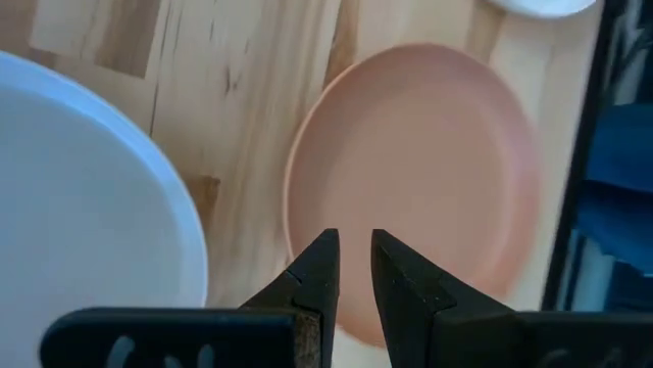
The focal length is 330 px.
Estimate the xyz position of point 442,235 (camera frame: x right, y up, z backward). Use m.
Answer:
(0.080, -0.034, -0.233)

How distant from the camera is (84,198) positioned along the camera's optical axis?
0.150 m

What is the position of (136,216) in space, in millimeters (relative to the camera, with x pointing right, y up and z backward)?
(-92, -14, -158)

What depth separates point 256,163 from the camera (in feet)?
0.591

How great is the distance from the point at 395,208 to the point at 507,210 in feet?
0.335

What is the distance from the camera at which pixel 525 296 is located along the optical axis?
27.2 centimetres

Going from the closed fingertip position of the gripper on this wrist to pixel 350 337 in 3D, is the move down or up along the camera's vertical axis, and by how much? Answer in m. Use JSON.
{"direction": "down", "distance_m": 0.078}

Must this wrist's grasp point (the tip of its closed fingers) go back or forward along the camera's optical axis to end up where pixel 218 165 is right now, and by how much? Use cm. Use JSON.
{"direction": "forward", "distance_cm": 6.3}

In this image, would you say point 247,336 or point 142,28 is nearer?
point 247,336

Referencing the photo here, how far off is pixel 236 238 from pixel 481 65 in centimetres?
19.1

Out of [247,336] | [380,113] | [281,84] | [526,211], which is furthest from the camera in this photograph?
[526,211]

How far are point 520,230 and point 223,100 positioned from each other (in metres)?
0.238

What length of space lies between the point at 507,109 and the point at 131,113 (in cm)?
24.3

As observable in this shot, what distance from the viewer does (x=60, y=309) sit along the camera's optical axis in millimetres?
149

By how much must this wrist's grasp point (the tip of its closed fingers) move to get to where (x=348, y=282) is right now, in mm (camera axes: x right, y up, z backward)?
(2, -41, -98)

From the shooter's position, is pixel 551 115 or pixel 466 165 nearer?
pixel 466 165

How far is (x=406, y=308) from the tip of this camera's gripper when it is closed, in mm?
38

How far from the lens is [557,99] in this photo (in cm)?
26.6

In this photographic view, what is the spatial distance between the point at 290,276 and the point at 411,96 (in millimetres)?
173

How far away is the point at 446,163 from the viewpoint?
0.229 metres

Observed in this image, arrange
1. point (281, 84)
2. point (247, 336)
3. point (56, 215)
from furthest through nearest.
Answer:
point (281, 84) > point (56, 215) > point (247, 336)

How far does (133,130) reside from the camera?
5.56 inches

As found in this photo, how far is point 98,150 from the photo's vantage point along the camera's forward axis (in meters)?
0.149

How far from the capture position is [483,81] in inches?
9.07

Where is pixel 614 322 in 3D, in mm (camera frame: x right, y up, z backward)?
(32, -15, -37)

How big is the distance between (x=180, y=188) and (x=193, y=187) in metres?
0.017

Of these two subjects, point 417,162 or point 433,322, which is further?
point 417,162
